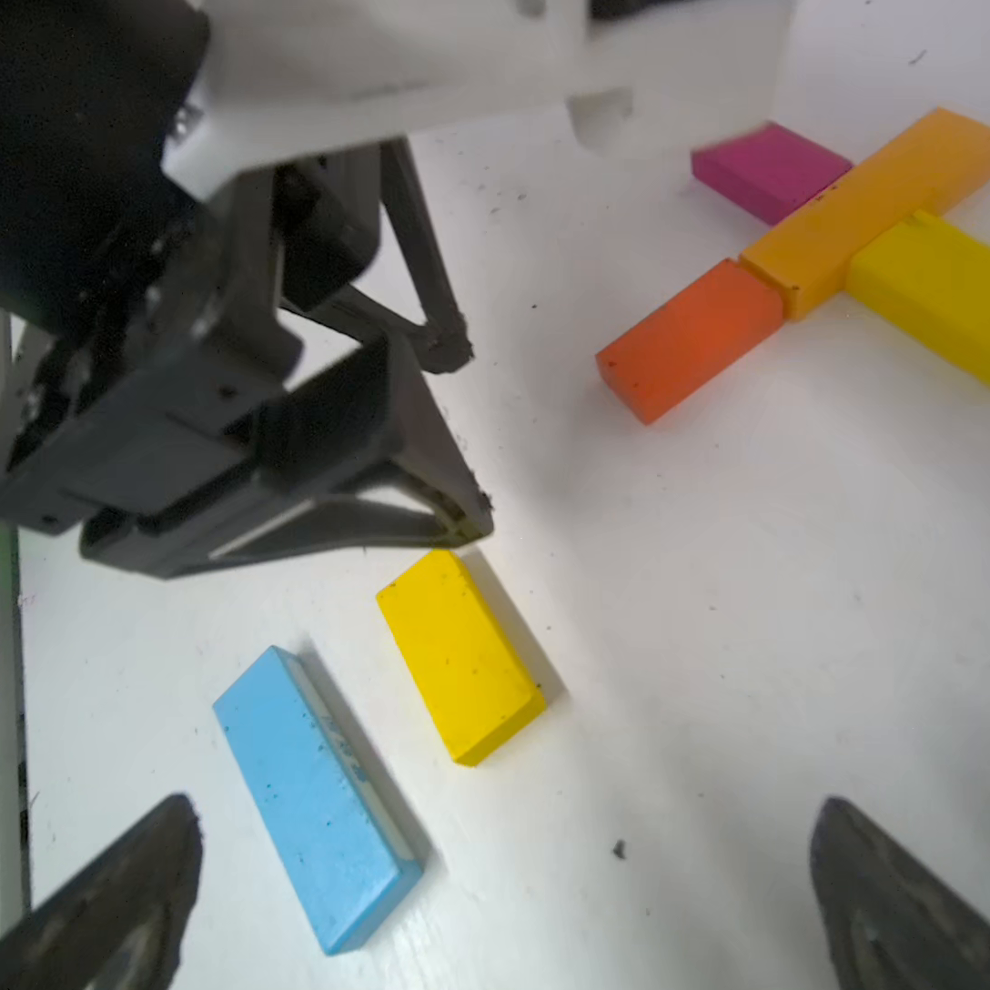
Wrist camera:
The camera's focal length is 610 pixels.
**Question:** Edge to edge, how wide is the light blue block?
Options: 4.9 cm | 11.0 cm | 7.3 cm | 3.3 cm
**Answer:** 3.3 cm

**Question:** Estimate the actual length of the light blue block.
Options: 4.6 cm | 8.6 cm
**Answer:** 8.6 cm

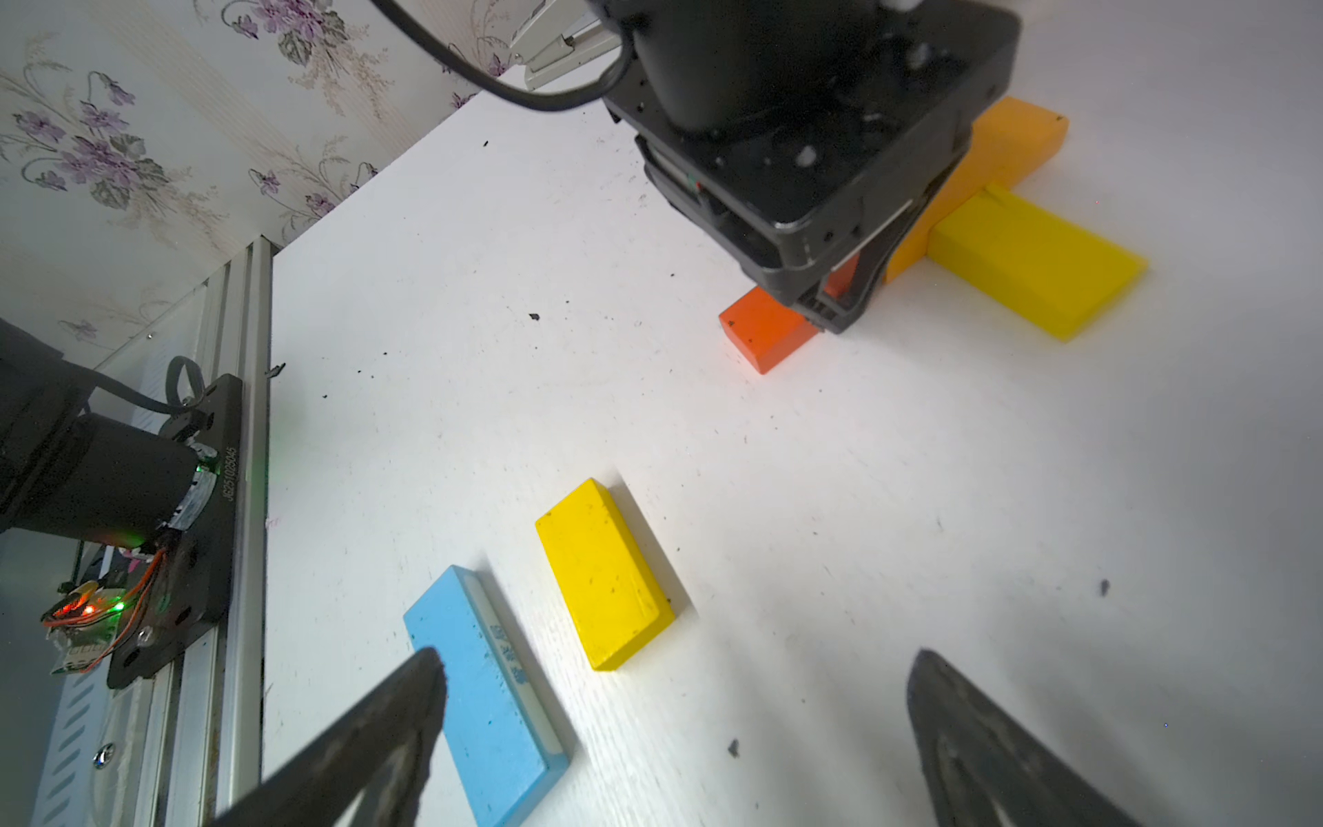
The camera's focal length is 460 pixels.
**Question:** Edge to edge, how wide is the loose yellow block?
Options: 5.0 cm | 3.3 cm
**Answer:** 3.3 cm

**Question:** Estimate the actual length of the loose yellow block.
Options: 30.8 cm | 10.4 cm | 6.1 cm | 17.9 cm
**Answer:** 6.1 cm

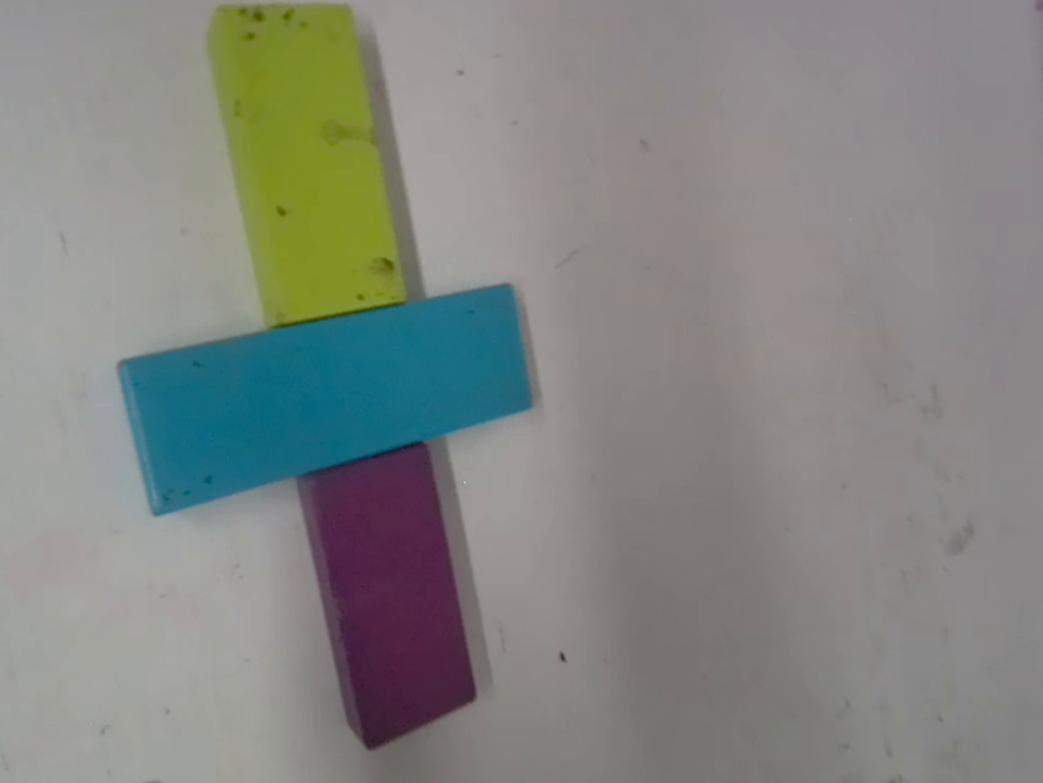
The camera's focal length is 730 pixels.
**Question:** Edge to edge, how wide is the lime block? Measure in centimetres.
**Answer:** 3.3 cm.

